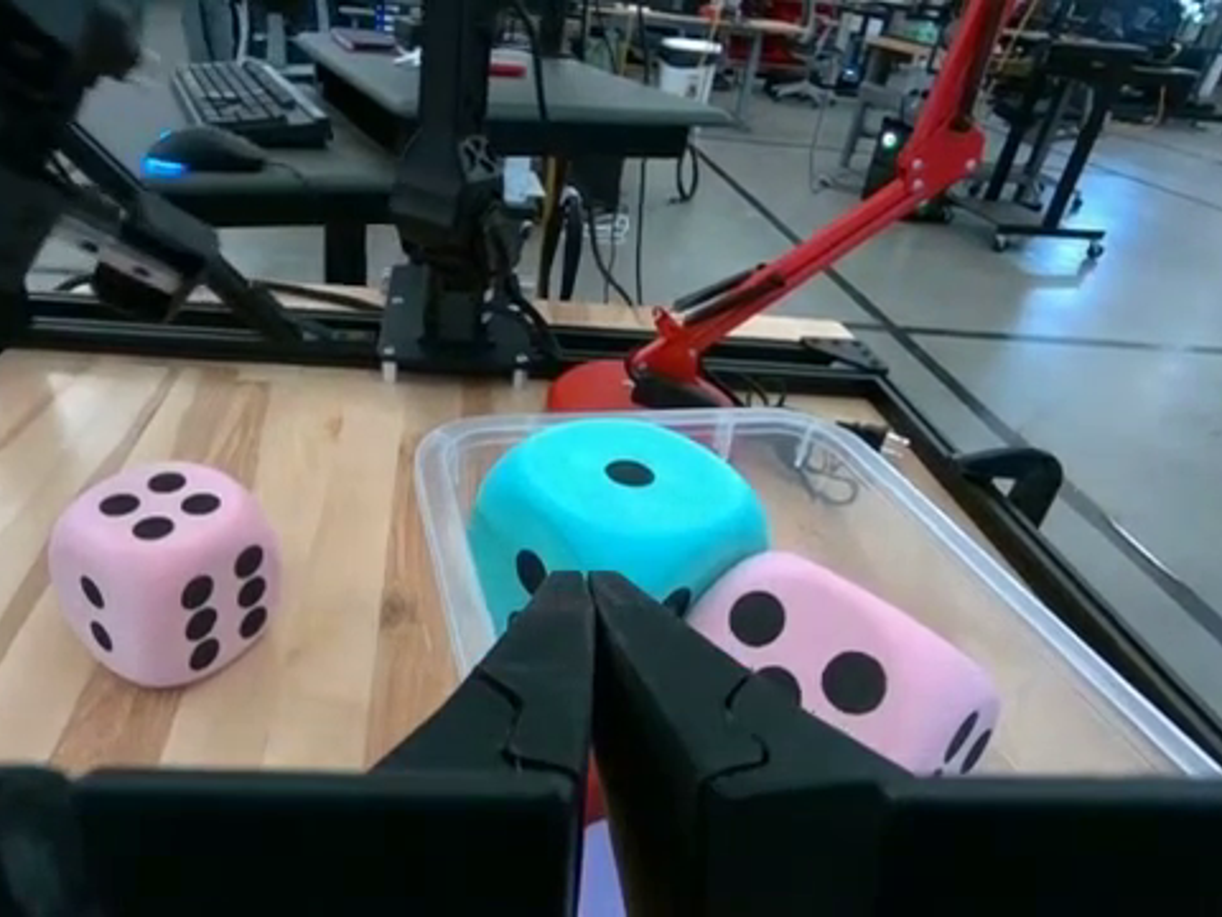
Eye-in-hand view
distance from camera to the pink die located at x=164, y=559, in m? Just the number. 0.353
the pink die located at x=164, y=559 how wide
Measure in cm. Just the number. 9.8
